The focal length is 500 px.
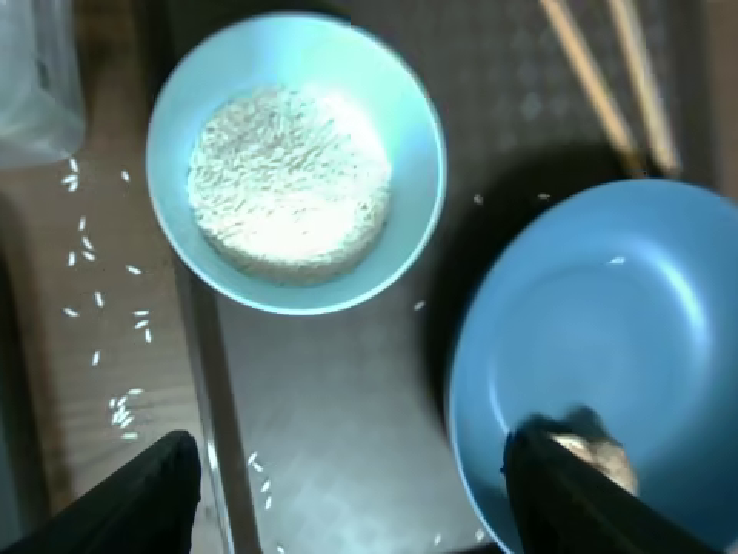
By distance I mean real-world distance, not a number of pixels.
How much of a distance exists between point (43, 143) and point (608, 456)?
0.998 ft

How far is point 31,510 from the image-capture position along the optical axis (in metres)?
0.223

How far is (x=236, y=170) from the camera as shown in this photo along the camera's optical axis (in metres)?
0.226

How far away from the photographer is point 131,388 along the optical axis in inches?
9.22

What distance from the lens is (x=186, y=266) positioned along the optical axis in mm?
237

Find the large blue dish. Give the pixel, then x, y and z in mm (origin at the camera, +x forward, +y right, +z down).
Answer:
[658,339], at (293, 168, 36)

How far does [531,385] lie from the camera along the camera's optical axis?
27.8 cm

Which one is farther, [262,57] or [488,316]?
[488,316]

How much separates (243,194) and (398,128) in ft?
0.251

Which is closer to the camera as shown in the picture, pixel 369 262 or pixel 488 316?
pixel 369 262

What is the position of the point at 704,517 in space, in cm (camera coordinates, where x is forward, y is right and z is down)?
(26.9, 18.0, 12.9)

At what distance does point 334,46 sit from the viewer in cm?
21.3

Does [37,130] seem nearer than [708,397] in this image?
Yes

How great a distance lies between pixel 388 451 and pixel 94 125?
215mm

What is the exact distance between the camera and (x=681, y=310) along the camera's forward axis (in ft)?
0.950

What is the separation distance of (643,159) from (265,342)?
23.5cm

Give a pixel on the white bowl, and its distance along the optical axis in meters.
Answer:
[292,160], 0.233 meters

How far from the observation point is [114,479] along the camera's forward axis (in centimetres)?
7.1

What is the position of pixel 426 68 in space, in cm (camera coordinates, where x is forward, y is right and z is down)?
(25.8, 3.0, -10.7)
